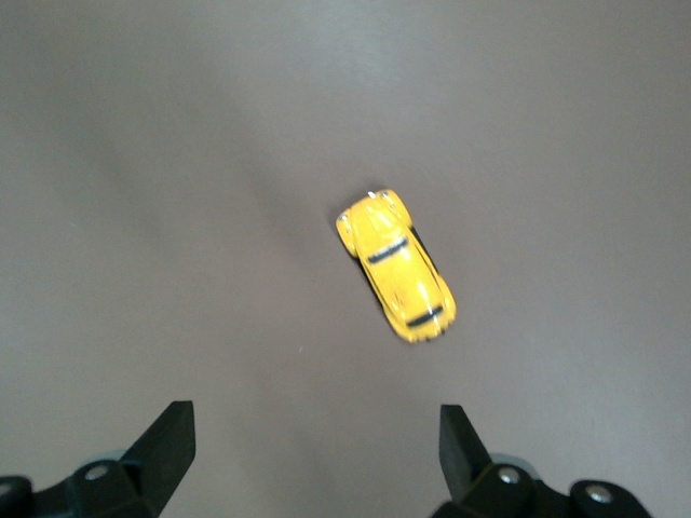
1. Say whether the car is less than 28 cm from the pincer tips. (Y/N)
Y
